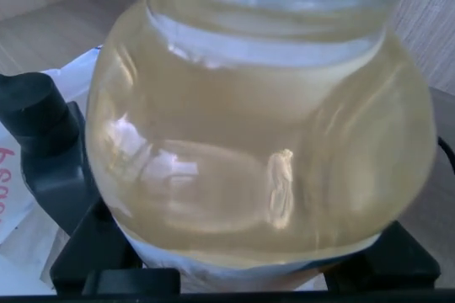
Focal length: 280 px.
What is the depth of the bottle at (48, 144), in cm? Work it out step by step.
Real size ~ 3.6 cm
Edges: (21, 157), (83, 128)
Apparent size = sqrt((83 - 21)**2 + (157 - 128)**2) = 68 px
Depth = focal length * real size / apparent size = 280 * 3.6 / 68 = 14.8 cm
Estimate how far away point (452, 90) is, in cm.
32.2
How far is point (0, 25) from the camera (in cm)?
48.9
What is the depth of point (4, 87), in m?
0.136
